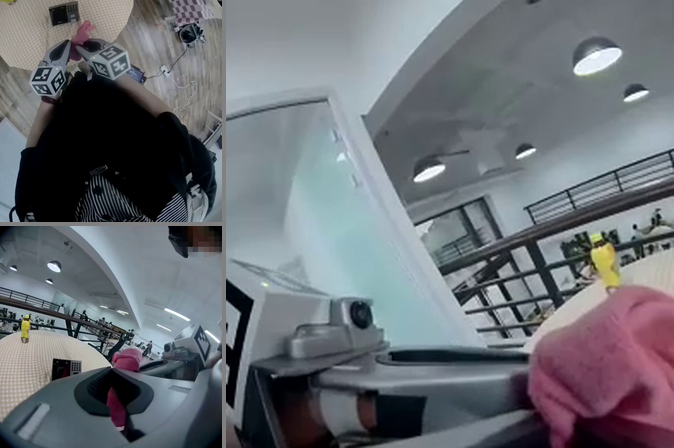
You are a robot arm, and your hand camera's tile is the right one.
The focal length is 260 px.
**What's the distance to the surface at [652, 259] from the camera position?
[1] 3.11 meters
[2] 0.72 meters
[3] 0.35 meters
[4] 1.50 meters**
2

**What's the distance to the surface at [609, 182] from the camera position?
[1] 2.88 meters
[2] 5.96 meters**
2

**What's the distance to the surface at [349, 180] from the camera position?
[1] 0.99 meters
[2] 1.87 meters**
2

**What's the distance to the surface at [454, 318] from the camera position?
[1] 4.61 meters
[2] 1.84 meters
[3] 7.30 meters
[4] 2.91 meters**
2

